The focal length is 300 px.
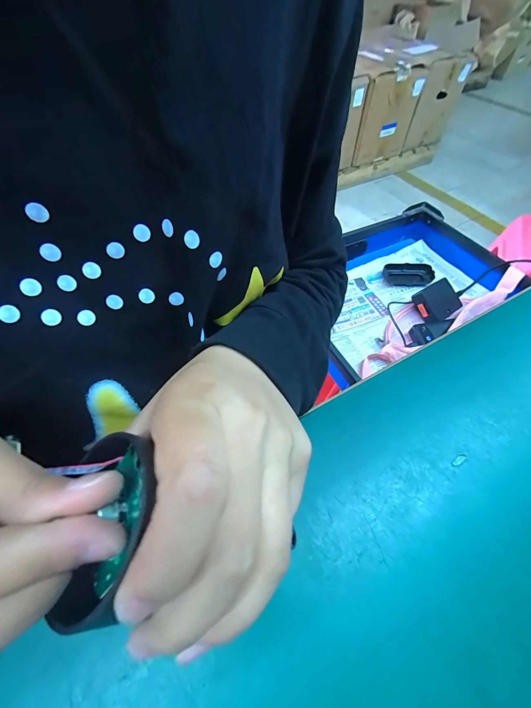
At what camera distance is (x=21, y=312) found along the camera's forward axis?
0.487ft

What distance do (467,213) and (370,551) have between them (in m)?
2.041

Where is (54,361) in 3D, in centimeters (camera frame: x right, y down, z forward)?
(-11.5, 0.4, 16.2)

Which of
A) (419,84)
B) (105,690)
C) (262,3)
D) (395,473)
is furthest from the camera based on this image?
(419,84)

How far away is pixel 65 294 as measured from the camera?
157 mm

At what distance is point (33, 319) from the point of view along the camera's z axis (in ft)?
0.499

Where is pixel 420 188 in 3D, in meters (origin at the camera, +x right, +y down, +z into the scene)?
(0.922, -0.983, 1.765)

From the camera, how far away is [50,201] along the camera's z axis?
13.2 cm

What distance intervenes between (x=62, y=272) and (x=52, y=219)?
1.03 inches

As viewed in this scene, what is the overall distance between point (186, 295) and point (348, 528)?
0.570 ft

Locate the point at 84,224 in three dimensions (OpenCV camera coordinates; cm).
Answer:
(-8.7, -6.2, 14.2)

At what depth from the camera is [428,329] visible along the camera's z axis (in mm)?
572

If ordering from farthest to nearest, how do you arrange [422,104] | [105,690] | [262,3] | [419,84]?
[422,104], [419,84], [105,690], [262,3]

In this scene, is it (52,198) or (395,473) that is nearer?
(52,198)

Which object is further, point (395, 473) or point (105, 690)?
point (395, 473)

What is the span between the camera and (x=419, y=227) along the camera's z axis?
0.733m

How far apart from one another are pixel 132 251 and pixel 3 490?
0.386 ft

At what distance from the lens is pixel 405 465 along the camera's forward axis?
0.208m

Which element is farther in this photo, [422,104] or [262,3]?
[422,104]

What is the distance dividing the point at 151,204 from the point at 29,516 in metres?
0.133

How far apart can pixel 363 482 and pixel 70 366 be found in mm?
197

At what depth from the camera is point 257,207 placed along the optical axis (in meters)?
0.154

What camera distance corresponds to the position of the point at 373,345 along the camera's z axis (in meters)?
0.599
